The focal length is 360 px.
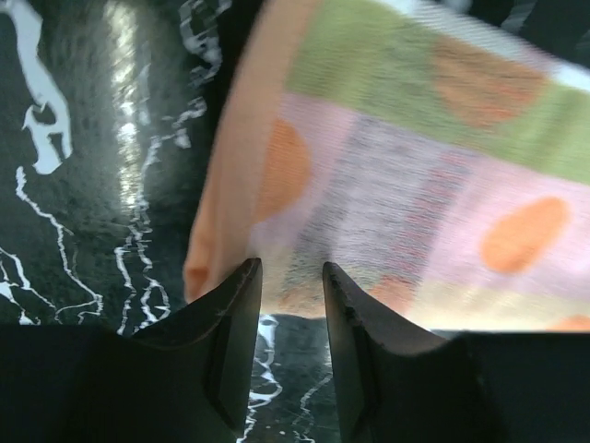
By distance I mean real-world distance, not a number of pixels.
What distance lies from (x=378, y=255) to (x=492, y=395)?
13.2 cm

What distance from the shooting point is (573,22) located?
126 millimetres

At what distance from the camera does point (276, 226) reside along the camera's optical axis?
148mm

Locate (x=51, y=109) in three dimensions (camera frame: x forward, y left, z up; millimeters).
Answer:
(112, 78, 37)

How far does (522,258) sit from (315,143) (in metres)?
0.124

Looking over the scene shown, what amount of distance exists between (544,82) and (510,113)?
0.015 meters

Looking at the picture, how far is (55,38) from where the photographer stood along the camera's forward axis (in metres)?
0.102

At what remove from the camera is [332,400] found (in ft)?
0.793

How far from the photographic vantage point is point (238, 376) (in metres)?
0.105

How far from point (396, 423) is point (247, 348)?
72 mm

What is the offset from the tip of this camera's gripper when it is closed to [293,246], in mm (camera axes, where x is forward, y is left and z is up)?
(5, -1, 10)

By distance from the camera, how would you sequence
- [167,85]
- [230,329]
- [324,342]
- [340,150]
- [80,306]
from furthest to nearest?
[324,342]
[80,306]
[340,150]
[167,85]
[230,329]

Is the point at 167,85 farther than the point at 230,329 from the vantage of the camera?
Yes

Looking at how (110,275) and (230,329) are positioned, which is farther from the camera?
(110,275)

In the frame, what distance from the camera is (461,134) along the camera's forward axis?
0.460 ft

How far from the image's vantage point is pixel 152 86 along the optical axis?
0.374 ft

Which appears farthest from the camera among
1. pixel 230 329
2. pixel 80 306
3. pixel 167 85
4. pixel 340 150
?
pixel 80 306

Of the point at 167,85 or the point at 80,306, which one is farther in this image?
the point at 80,306

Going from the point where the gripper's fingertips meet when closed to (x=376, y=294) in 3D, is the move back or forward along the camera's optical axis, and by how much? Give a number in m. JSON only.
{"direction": "forward", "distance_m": 0.026}

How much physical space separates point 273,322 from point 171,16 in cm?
14.1

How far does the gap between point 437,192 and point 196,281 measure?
10.9 centimetres

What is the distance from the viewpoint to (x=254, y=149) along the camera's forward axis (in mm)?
131

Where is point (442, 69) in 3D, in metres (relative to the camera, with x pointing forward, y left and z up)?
(0.126, -0.052, 0.055)

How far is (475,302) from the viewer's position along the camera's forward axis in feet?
0.614

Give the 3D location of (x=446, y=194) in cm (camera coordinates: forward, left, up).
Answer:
(15.4, -6.5, 1.3)

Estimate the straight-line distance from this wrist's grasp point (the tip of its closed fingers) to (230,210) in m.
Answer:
0.036

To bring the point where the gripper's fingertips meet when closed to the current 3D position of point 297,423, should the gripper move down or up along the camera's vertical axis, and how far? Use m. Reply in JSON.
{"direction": "down", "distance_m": 0.120}
